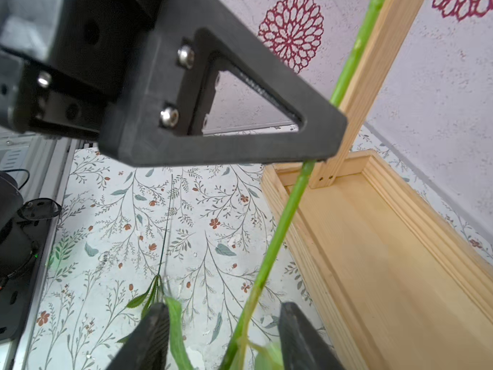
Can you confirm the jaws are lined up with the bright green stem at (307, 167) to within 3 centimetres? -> no
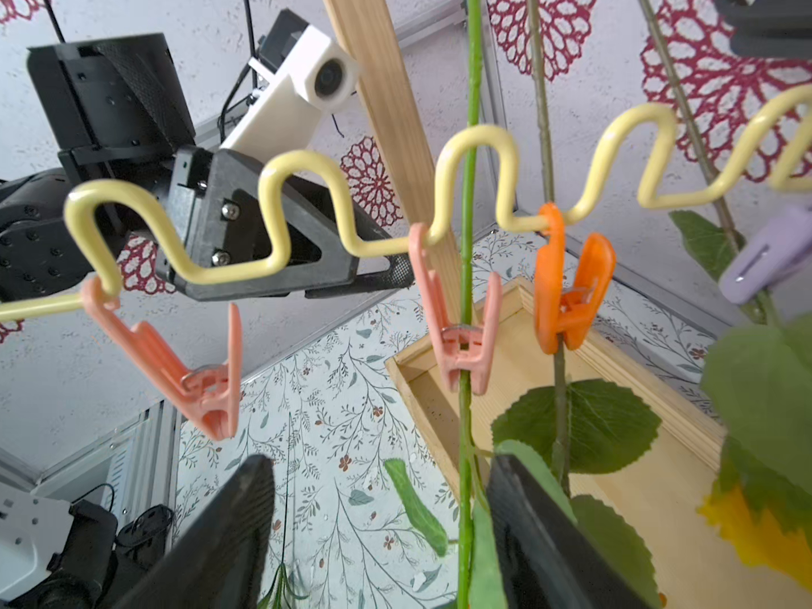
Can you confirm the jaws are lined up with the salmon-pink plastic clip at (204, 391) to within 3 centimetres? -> no
